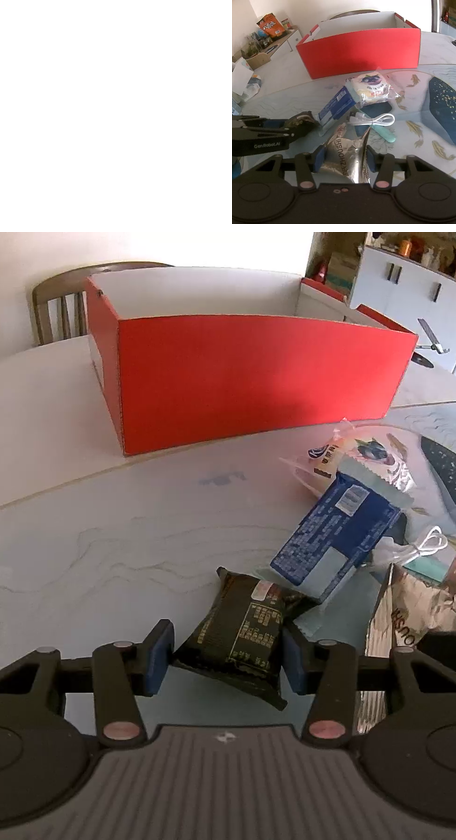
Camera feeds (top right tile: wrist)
- Calculate the distance from the surface at (334, 154) to the mint green stick at (384, 132).
- 95mm
- Find the real distance, not the image one, between the orange snack bag at (269, 24) and the blue packet at (336, 105).
- 1021mm
- For this photo, is the crinkled silver foil bag at (346, 155) or the orange snack bag at (269, 24) closer to the camera?
- the crinkled silver foil bag
- Please tell me the depth of the mint green stick at (384, 132) as seen from the camera.
- 188mm
- In this image, which is closer: the surface at (306, 76) or the blue packet at (336, 105)?
- the blue packet at (336, 105)
- What's the camera's distance to the surface at (387, 164)?
- 75mm
